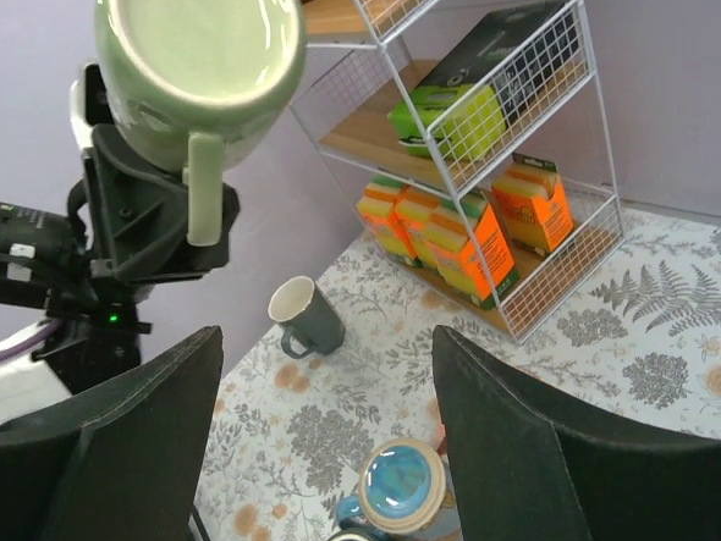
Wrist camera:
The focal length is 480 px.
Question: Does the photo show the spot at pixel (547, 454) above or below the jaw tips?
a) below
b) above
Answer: a

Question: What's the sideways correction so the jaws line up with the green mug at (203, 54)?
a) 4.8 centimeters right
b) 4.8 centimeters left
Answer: b

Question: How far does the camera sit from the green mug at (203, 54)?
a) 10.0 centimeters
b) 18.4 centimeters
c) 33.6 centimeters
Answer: b

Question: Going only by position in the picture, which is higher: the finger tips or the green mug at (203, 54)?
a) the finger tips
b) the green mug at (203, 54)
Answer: b

